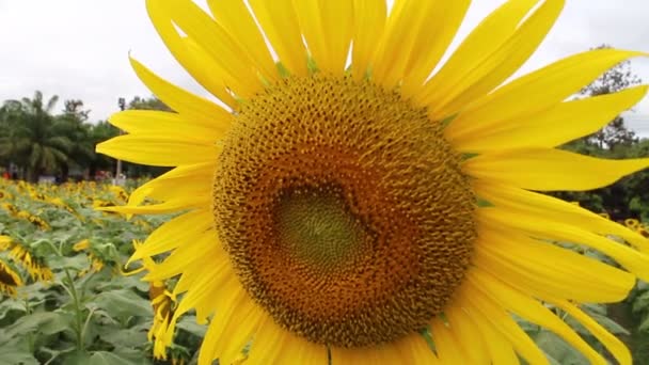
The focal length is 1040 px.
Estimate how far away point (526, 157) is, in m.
1.476
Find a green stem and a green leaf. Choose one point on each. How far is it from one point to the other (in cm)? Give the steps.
Green stem: at (74, 297), depth ~ 255.7 cm
Green leaf: at (38, 324), depth ~ 249.7 cm
Gap across the image ~ 9.2 cm
Depth gap = 255.7 - 249.7 = 6.0 cm
Distance = sqrt(gap across the image**2 + depth gap**2) = sqrt(9.2**2 + 6.0**2) = 11.0 cm
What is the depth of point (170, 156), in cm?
167.6
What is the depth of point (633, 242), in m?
1.433
